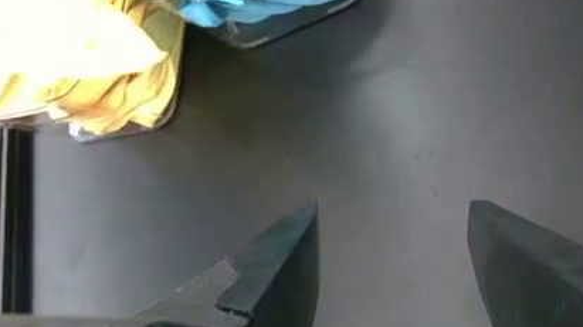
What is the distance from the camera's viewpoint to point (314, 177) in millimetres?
367

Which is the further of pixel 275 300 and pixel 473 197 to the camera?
pixel 473 197

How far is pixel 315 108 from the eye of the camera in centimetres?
38.3

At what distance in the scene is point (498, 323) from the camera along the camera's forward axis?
84 mm

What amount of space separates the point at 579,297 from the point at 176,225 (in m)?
0.39

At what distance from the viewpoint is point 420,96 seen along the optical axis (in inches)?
13.31

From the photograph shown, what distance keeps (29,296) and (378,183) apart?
37.6 cm

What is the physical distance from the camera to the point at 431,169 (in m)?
0.32

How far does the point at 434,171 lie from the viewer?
12.56 inches

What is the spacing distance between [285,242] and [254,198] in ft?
1.01

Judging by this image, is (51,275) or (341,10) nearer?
(341,10)

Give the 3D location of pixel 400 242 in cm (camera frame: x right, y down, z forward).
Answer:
(7.7, 5.6, 31.9)

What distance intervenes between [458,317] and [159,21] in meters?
0.35

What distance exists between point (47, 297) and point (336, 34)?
374 mm

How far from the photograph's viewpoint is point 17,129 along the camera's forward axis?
576 millimetres

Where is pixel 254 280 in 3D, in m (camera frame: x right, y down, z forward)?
(-0.005, 0.017, 0.070)

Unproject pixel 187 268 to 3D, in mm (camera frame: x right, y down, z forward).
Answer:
(-86, 88, 405)

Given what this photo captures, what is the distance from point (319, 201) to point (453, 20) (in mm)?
175

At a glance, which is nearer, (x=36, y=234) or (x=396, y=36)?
(x=396, y=36)

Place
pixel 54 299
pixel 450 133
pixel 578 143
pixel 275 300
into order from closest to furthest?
1. pixel 275 300
2. pixel 578 143
3. pixel 450 133
4. pixel 54 299

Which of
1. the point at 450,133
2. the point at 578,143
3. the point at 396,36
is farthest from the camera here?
the point at 396,36

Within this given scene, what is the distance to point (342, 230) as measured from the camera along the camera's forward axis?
0.34 m

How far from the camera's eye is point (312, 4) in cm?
38.2
